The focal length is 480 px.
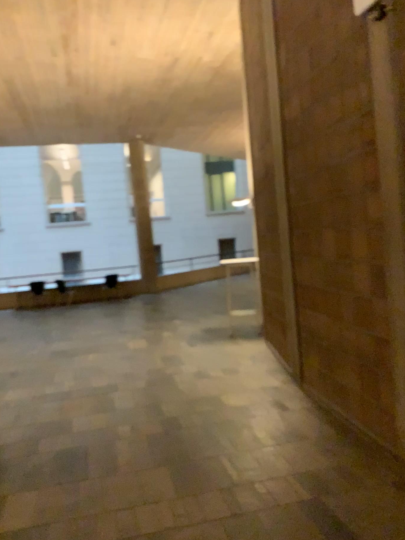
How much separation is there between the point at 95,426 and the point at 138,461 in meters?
0.85

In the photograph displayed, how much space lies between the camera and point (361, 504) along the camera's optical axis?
8.90ft

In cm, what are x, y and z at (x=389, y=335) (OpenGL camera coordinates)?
(120, -41, -308)

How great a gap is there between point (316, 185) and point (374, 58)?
123 cm

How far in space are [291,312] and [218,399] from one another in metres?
1.14

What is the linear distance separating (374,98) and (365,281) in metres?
1.19

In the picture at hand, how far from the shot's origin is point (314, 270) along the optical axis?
421 centimetres

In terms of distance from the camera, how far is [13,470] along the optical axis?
11.3ft

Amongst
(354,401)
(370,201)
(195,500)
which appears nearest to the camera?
(195,500)

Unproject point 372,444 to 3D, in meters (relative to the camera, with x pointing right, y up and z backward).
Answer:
(1.20, -1.23, -3.41)

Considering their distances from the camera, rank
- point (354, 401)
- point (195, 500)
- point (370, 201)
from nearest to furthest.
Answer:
point (195, 500)
point (370, 201)
point (354, 401)

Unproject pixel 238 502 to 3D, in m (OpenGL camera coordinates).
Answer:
(0.21, -1.37, -2.85)

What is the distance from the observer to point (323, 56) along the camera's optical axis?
3612 mm

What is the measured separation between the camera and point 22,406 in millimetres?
4760

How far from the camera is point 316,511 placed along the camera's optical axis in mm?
2694

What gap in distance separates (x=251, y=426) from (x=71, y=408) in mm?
1808

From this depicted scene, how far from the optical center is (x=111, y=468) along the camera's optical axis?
3.36 m

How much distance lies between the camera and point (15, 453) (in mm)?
3733

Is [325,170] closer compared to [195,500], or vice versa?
[195,500]

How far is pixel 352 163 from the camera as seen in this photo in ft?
10.9

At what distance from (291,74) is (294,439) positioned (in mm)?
3088
